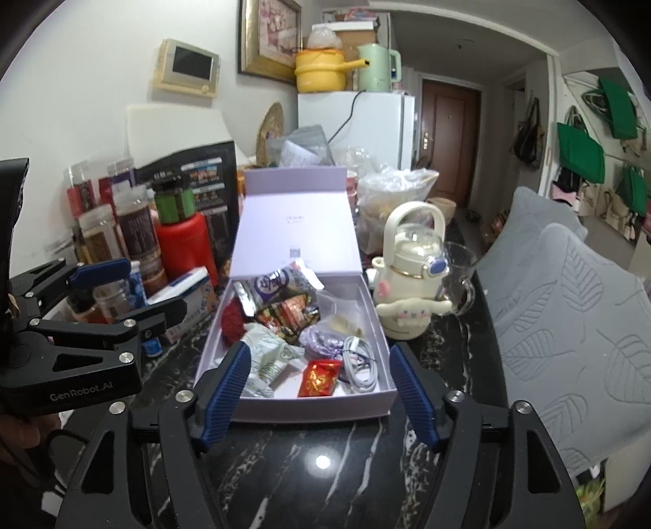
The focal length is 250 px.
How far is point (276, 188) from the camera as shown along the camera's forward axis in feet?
1.704

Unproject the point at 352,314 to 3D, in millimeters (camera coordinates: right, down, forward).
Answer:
(45, 52, 348)

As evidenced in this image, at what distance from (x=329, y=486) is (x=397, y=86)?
4.446ft

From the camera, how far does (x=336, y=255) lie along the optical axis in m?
0.431

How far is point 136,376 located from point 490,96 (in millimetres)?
4052

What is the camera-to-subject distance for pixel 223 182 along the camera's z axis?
0.459 metres

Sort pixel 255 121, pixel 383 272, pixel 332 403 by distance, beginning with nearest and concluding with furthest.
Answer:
1. pixel 332 403
2. pixel 383 272
3. pixel 255 121

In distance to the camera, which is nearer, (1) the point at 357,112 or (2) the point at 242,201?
(2) the point at 242,201

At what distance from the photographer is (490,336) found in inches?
14.08

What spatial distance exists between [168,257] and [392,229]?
36.4cm

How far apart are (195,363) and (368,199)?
1.445 feet

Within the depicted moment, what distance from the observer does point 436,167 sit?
3290mm

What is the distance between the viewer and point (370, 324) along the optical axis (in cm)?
35.2

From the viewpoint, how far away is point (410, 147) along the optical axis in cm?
90.4

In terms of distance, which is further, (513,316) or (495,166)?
(495,166)

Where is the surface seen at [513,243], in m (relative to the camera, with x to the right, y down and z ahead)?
(0.669, -0.118, 0.673)

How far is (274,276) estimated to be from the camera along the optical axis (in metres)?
0.356

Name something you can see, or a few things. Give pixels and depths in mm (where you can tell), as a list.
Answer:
- red packet [319, 376]: 280 mm
- red flask [181, 248]: 381 mm
- cream character bottle [413, 285]: 300 mm
- white cable [360, 362]
- grey leaf-patterned cushion [569, 325]
- purple sachet [321, 339]: 324 mm
